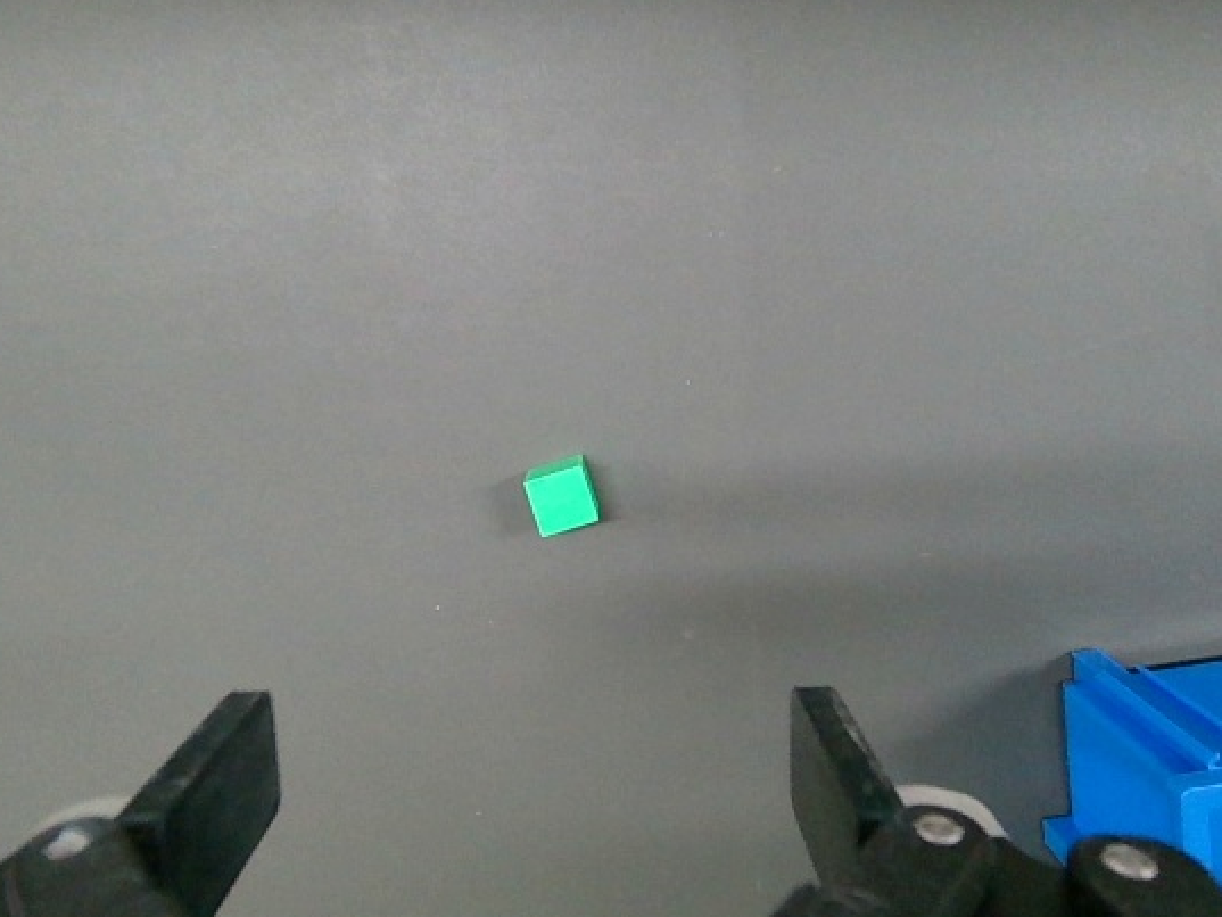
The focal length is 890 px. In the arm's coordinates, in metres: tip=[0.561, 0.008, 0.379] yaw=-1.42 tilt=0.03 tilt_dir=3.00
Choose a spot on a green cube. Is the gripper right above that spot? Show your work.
Green cube: at (556, 485)
Spot straight below the gripper: (581, 443)
Offset right in the image ≈ -0.014 m
Offset up in the image ≈ -0.020 m
Image right, in the arm's axes = (cos(yaw), sin(yaw)) = (cos(-1.42), sin(-1.42)) = (0.150, -0.989)
Image up, in the arm's axes = (-sin(yaw), cos(yaw)) = (0.989, 0.150)
Move = offset right × image right + offset up × image up = -0.014 × (0.150, -0.989) + (-0.020) × (0.989, 0.150) = (-0.022, 0.011) m
New position = tip + move = (0.561, 0.008) + (-0.022, 0.011) = (0.539, 0.019) m
Length of the move = √((-0.022)² + 0.011²) = 0.025 m
Lined up (within 0.02 m)? 0.025 ≥ 0.02, so no
